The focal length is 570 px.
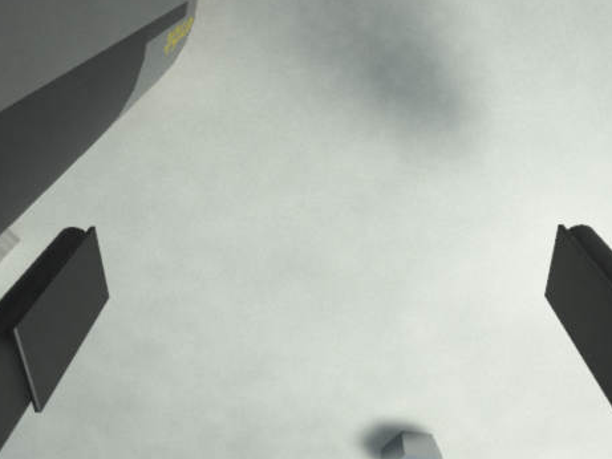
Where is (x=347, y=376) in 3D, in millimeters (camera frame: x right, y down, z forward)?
(14, 48, 190)

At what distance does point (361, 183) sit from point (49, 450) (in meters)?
0.149

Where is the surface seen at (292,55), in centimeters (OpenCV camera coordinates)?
(-0.3, -4.3, 14.0)

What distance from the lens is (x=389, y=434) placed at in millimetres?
202

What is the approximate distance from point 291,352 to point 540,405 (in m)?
0.087

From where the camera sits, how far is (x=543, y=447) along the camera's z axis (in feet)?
0.669

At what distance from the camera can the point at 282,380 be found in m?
0.191

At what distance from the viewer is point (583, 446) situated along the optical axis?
0.203 meters

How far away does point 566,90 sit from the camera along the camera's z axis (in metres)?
0.143

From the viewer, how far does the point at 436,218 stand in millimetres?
161

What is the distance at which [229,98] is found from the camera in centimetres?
14.6

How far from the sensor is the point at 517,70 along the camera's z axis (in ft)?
0.463

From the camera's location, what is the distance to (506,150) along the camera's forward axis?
151 millimetres

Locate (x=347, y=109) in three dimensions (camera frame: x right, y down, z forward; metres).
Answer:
(0.011, -0.031, 0.147)
